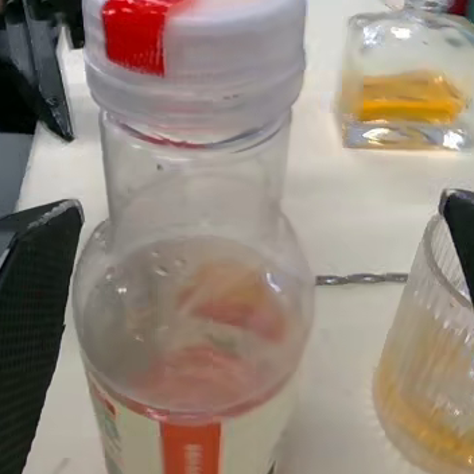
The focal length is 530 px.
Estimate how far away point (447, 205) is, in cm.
10.1
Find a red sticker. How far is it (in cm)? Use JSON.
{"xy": [136, 10], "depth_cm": 7.6}
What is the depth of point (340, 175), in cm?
37.5
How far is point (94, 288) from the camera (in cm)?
12.6
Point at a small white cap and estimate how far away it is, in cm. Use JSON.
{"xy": [232, 42], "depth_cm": 7.5}
